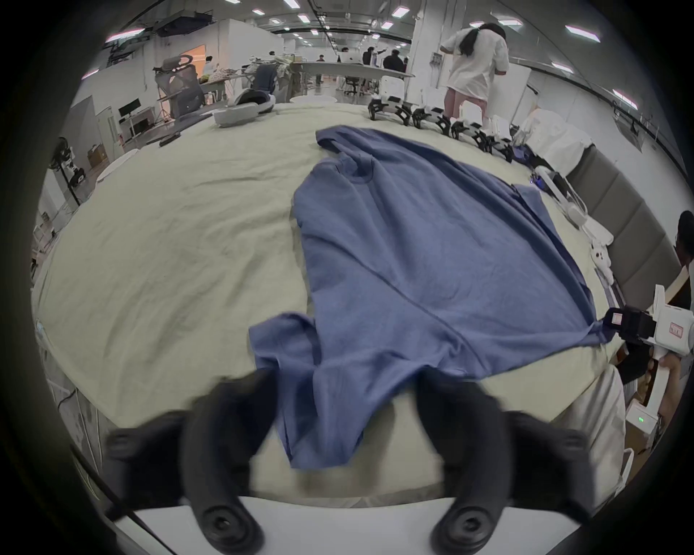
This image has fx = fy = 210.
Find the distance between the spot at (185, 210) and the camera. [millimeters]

~210 millimeters

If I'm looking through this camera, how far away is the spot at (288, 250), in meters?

~0.184 meters

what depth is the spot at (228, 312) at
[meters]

~0.142 meters

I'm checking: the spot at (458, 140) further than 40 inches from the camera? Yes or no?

No

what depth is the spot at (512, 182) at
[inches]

~17.3 inches

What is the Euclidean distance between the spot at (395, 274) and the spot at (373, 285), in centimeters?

~2.5 centimeters

